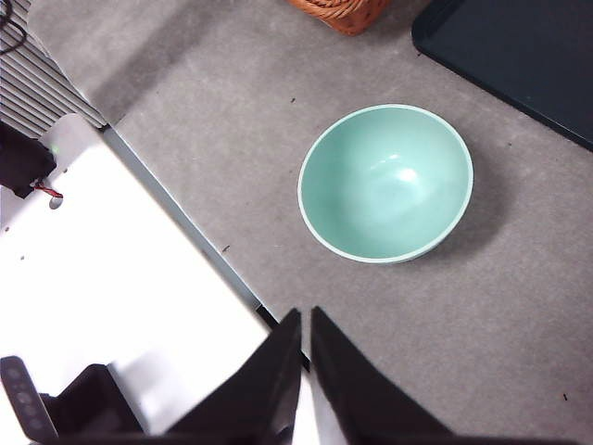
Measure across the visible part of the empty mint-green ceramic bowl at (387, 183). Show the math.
Real size ≈ 12.4 cm
Edges: (297, 184), (473, 184)
Size in pixels = 473 - 297 = 176 px
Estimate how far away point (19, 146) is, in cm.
45.2
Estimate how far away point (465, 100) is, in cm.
34.9
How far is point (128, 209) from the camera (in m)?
0.43
